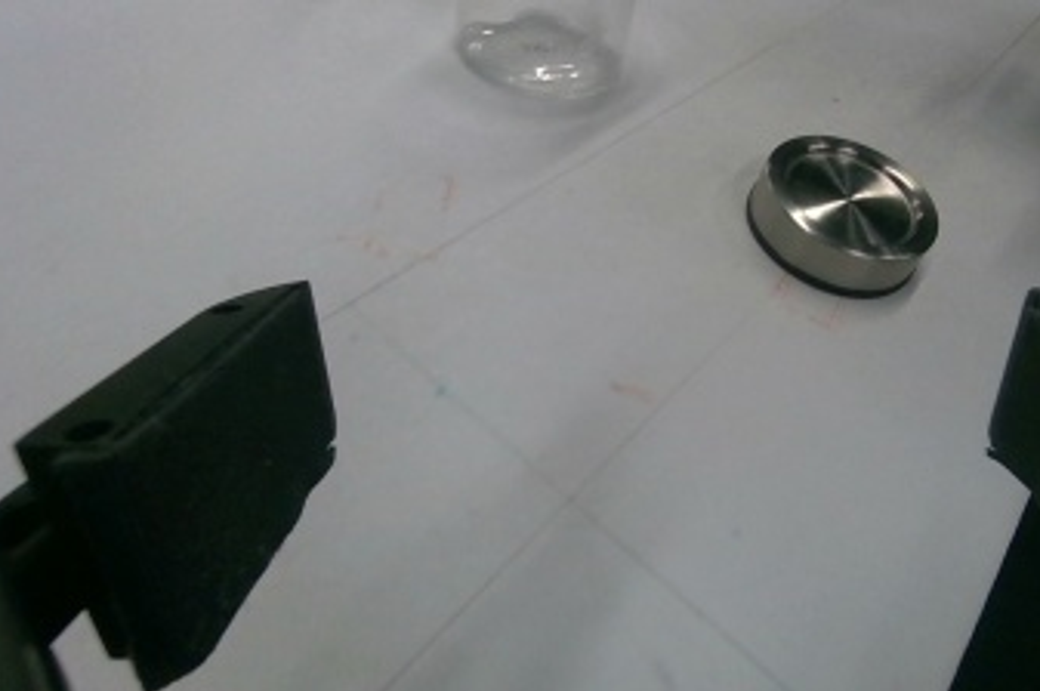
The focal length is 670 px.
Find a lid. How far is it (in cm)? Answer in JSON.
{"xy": [844, 211], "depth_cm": 25.6}
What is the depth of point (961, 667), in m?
0.181
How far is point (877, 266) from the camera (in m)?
0.245
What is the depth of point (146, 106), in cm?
23.8
